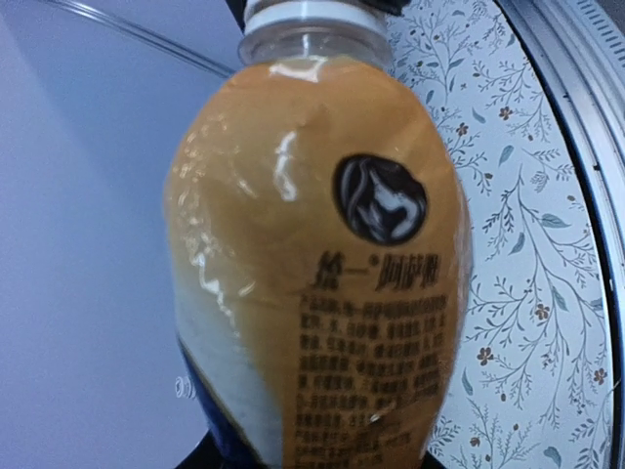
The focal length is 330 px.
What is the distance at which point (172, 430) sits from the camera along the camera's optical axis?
22.91 inches

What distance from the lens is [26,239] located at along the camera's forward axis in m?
0.49

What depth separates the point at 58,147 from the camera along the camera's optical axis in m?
0.56

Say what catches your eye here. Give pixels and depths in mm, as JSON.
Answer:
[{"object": "bottle", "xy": [312, 264], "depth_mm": 39}]

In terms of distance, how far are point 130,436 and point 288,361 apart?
72.2cm

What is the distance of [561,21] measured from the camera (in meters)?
0.29

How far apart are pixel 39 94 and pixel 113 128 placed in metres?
0.21

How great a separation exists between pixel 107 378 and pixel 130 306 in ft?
0.52

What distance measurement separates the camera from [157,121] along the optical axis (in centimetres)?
75.3

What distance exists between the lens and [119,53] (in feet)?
2.31

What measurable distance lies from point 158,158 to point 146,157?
31mm

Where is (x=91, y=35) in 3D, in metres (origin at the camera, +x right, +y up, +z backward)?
(-0.582, 0.519, -0.651)

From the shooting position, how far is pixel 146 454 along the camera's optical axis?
52.6 cm

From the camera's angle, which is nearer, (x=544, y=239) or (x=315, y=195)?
(x=315, y=195)

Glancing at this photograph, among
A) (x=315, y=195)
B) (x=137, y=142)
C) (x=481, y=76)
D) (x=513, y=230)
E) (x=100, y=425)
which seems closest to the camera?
(x=315, y=195)

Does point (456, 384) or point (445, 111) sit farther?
point (445, 111)

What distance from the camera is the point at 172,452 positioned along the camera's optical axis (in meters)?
0.56

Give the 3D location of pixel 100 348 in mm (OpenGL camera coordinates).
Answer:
(-413, -232, -539)
